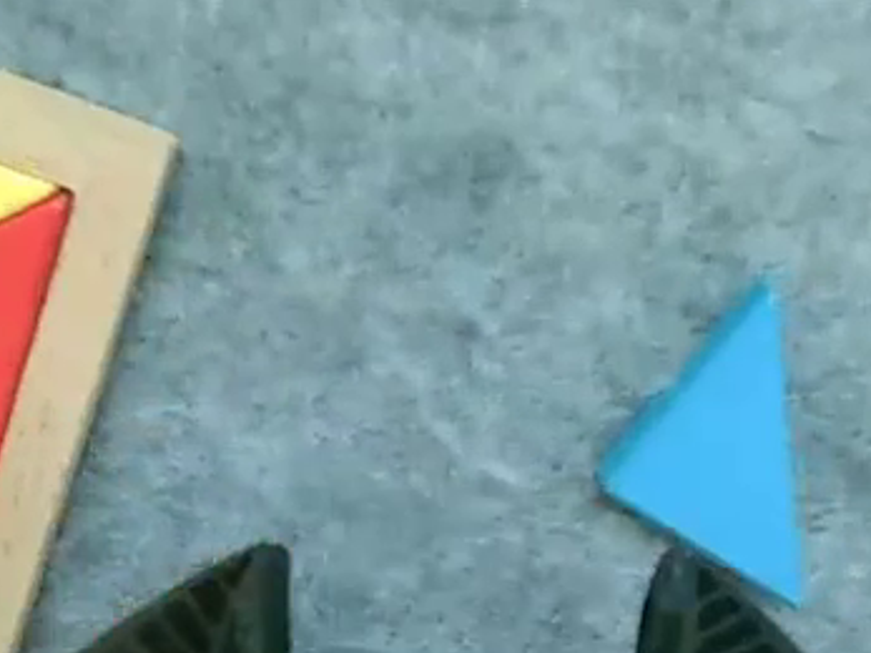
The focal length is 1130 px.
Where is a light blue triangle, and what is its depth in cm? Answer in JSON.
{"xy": [724, 455], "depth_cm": 14.9}
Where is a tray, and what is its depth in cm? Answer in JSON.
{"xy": [96, 380], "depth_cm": 14.5}
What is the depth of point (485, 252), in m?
0.148
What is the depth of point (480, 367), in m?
0.153
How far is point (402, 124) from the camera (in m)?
0.143
